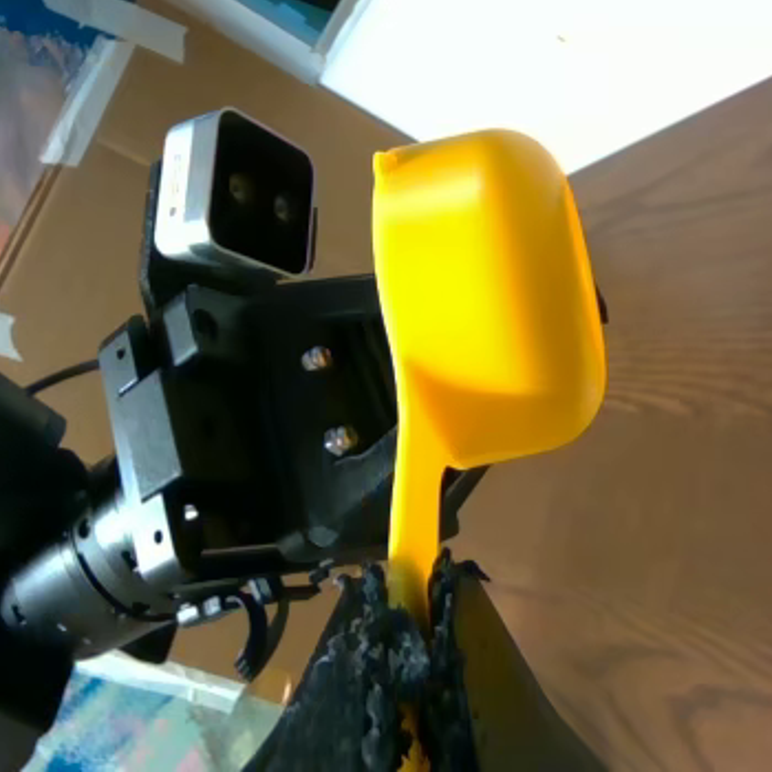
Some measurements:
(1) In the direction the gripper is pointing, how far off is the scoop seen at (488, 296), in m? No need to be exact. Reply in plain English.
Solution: The approach-axis offset between the TCP and the scoop seen at (488, 296) is 0.02 m.
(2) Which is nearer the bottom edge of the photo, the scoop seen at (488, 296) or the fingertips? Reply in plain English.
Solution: The fingertips are closer to the bottom edge than the scoop seen at (488, 296).
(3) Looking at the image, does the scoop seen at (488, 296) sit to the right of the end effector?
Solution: yes
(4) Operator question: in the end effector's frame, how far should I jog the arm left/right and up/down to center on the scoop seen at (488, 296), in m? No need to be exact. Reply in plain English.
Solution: To center the scoop seen at (488, 296) on the tool axis, the gripper moves 0.01 m to the right and 0.04 m up.
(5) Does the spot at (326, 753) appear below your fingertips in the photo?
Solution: Yes.
